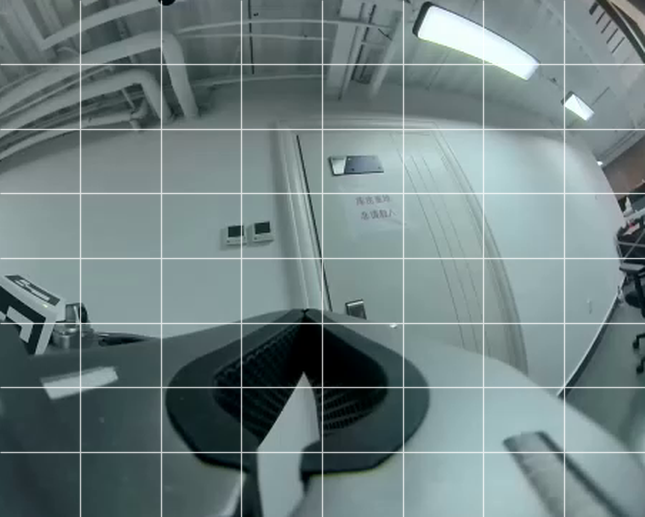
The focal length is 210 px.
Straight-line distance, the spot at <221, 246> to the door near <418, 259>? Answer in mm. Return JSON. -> {"estimate_mm": 832}
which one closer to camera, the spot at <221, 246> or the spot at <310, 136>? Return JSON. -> {"estimate": "spot at <221, 246>"}
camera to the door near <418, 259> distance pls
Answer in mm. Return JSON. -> {"estimate_mm": 930}
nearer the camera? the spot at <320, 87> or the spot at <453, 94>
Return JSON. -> {"estimate": "spot at <320, 87>"}
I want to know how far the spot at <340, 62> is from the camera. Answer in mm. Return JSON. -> {"estimate_mm": 829}
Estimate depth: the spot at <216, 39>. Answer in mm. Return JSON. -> {"estimate_mm": 698}
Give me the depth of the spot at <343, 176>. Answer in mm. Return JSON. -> {"estimate_mm": 952}
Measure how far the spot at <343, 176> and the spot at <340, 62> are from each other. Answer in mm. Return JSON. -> {"estimate_mm": 637}
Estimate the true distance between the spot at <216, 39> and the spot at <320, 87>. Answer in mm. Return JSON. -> {"estimate_mm": 694}
